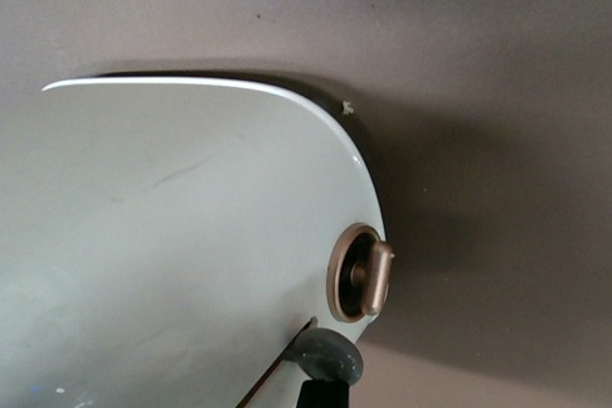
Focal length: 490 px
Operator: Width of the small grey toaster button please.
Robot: roughly 16 mm
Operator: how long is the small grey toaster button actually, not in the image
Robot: close to 25 mm
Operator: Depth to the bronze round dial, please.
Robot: About 192 mm.
